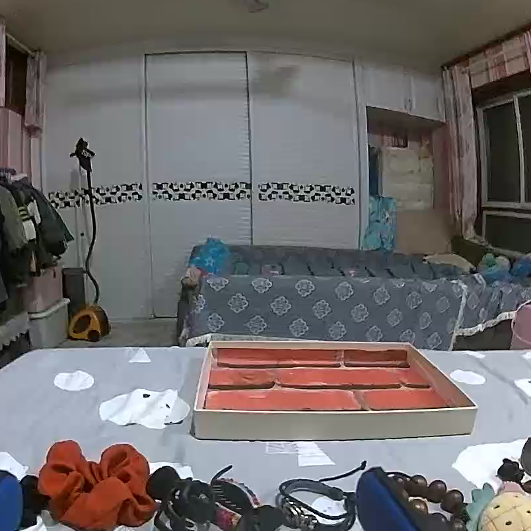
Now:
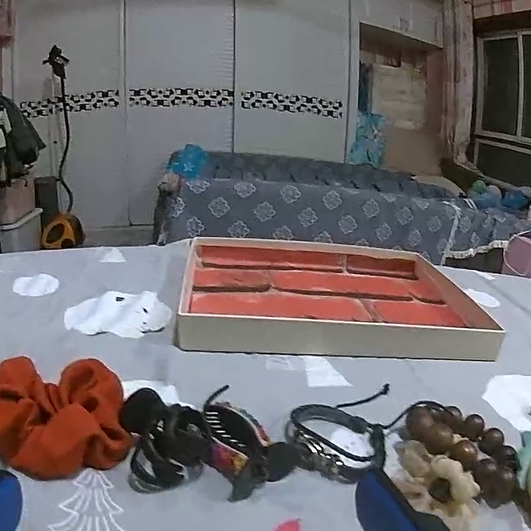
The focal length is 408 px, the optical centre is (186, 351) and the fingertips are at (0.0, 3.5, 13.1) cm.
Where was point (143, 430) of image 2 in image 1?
[164, 497]
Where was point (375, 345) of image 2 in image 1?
[360, 429]
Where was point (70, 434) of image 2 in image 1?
[109, 499]
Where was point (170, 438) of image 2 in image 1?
[184, 503]
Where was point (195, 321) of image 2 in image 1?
[208, 415]
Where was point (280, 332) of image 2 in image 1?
[279, 422]
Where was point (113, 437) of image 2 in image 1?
[142, 502]
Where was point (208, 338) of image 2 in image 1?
[219, 429]
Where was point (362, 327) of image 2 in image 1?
[351, 415]
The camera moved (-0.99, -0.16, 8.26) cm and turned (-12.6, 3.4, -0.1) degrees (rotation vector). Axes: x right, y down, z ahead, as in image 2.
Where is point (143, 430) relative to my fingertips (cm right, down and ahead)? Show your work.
Same point in image 1: (164, 497)
Lens distortion: too large to triangulate
Depth by eye ≈ 23.0 cm
Right of the camera = (x − centre x) × depth ÷ focal length = (143 − 186) × 23.0 ÷ 408 = -2.4 cm
Down from the camera = (y − centre y) × depth ÷ focal length = (430 − 351) × 23.0 ÷ 408 = 4.5 cm
From the fingertips = (right, down, depth) − fingertips = (-2.4, 4.5, 23.0) − (0.0, 3.5, 13.1) = (-2.4, 1.0, 9.9) cm
Between the fingers? no
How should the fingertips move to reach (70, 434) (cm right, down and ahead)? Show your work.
Same point in image 1: (109, 499)
Lens distortion: too large to triangulate
Depth by eye ≈ 22.0 cm
Right of the camera ≈ -6.5 cm
Down from the camera ≈ 4.7 cm
From the fingertips = (right, down, depth) − fingertips = (-6.5, 4.7, 22.0) − (0.0, 3.5, 13.1) = (-6.5, 1.2, 8.9) cm
Between the fingers? no
